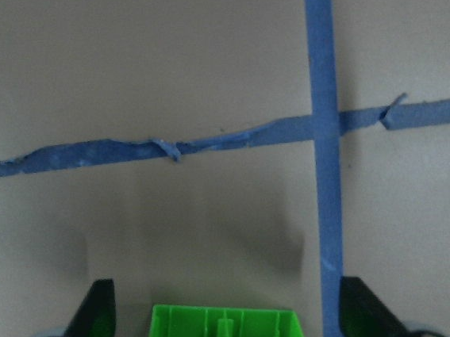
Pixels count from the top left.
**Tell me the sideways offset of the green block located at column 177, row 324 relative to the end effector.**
Left 0.021 m

